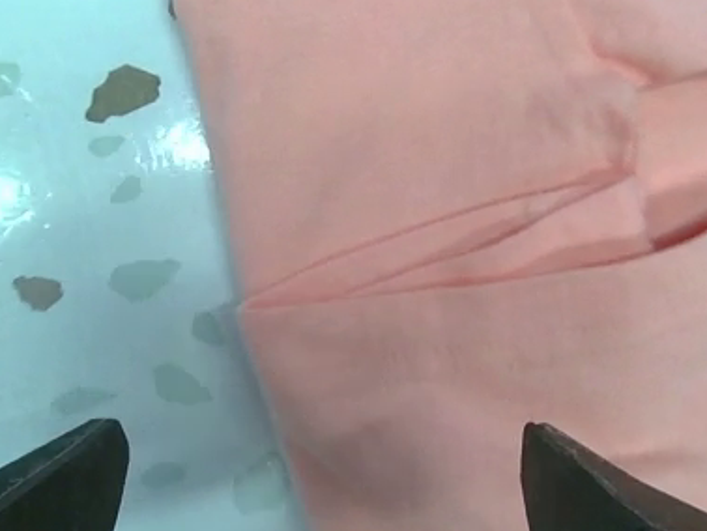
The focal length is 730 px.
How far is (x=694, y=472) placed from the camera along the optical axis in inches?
8.83

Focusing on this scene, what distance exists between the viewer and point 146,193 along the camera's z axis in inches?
7.18

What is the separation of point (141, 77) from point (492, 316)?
0.361 ft

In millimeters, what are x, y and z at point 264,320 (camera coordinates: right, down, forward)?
(-23, 15, 191)

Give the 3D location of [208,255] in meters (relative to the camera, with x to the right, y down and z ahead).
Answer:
(-0.037, -0.002, 0.187)

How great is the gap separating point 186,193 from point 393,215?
0.178ft

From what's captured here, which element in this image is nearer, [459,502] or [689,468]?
[459,502]

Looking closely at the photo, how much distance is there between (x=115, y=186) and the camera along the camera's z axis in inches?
7.10

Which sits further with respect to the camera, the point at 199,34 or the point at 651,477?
the point at 651,477

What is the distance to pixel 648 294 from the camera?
21.5cm

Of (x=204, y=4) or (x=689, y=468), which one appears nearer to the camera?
(x=204, y=4)

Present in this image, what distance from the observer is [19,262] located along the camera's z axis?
176mm

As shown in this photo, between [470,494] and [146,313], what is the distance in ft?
0.33

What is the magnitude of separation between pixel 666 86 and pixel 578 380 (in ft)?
0.29

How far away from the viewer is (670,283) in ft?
0.71

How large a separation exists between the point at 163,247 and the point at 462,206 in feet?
0.26

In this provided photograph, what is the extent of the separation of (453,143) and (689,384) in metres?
0.11

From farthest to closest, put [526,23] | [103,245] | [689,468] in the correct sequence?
1. [689,468]
2. [526,23]
3. [103,245]

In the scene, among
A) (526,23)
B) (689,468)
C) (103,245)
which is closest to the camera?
(103,245)

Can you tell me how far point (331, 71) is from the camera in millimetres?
191

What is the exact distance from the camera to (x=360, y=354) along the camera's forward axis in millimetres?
194

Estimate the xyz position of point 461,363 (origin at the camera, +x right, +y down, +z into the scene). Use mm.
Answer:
(30, 27, 199)

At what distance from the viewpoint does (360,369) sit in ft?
0.64
